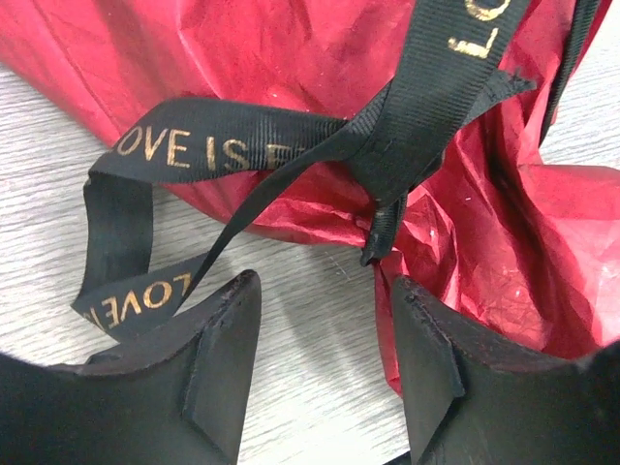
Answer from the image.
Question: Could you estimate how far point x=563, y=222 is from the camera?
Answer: ~4.5 in.

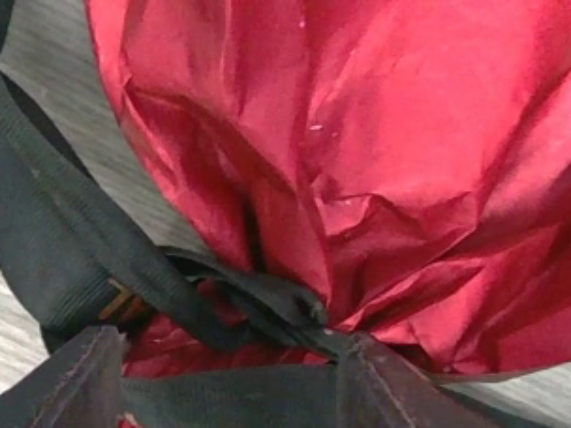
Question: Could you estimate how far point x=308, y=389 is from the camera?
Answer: ~6.6 in.

